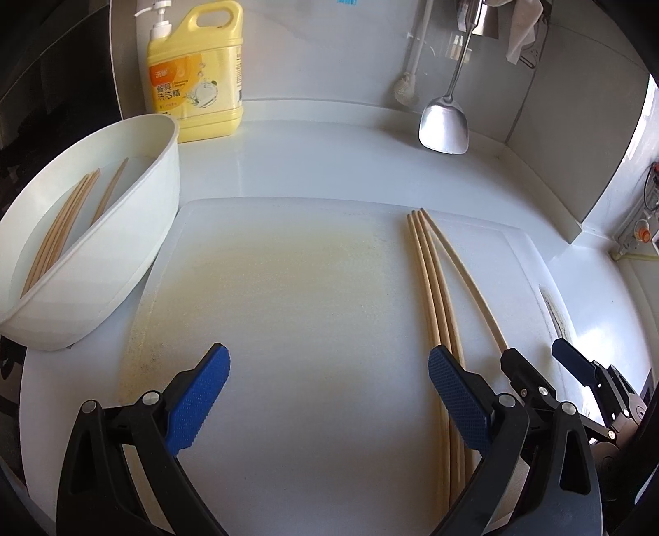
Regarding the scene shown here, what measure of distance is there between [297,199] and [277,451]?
192mm

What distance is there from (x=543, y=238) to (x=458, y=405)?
0.345 metres

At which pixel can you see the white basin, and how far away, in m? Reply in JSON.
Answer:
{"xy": [124, 248], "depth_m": 0.119}

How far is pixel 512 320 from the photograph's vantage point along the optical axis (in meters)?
0.165

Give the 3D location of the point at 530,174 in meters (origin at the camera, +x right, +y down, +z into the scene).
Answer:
(0.403, -0.203, 0.357)

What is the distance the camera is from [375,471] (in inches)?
3.93

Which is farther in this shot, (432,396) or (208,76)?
(208,76)

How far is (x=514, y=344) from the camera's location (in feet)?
0.498

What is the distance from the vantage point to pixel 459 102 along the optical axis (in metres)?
0.348

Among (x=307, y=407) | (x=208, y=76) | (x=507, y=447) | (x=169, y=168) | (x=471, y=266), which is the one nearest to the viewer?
(x=507, y=447)

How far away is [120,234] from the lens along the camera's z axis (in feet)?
0.365

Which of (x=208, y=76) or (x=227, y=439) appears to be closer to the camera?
(x=227, y=439)

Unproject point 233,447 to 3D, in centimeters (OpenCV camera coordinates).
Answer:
(-4.9, 8.8, 10.0)

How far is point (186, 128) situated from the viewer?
276 millimetres

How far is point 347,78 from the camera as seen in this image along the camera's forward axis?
32.2cm

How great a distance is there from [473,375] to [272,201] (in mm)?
197

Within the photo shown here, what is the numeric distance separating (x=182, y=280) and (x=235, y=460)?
0.392 ft

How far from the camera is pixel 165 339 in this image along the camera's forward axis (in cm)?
12.8

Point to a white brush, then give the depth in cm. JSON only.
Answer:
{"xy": [408, 89], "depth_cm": 32.2}
